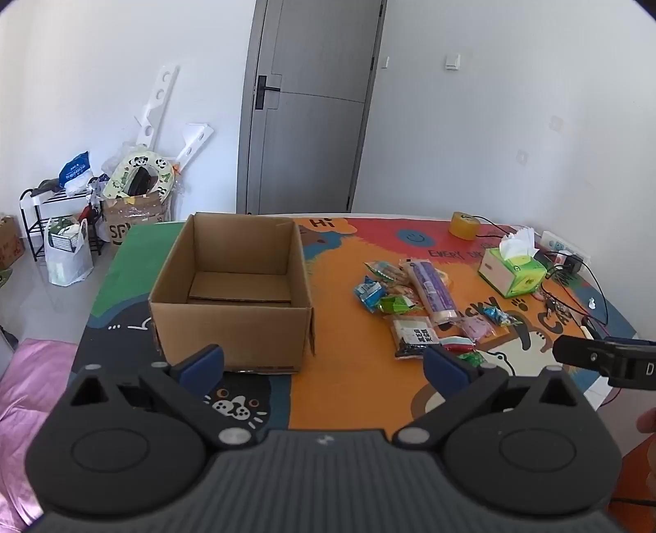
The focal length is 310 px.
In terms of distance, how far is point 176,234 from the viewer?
21.54 inches

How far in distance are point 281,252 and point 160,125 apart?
5.403ft

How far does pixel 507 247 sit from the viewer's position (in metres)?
0.52

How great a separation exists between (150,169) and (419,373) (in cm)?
161.4

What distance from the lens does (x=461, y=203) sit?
1211 millimetres

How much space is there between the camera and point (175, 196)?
1.77m

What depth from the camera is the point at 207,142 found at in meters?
1.68

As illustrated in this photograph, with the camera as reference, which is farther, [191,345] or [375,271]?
[375,271]

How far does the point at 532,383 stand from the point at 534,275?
55.4 cm

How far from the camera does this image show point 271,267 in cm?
45.1

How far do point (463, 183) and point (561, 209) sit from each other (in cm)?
49.5

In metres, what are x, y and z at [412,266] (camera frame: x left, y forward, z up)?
(-0.141, 0.478, 0.013)

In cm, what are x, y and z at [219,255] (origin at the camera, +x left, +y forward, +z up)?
(15.3, 42.8, 2.8)

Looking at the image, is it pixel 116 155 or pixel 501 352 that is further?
pixel 116 155

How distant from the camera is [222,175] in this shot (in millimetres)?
1830

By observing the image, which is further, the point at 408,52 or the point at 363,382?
the point at 408,52

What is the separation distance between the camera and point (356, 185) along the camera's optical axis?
84.92 inches

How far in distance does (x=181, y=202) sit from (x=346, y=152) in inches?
46.33

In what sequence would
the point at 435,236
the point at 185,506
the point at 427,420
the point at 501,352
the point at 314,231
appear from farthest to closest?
the point at 435,236 → the point at 314,231 → the point at 501,352 → the point at 427,420 → the point at 185,506

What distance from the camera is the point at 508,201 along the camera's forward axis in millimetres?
967

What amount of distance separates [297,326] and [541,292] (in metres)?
0.57

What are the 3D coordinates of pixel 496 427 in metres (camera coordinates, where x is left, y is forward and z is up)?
(-0.040, 0.057, -0.036)

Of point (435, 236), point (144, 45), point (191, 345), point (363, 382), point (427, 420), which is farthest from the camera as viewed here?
point (144, 45)
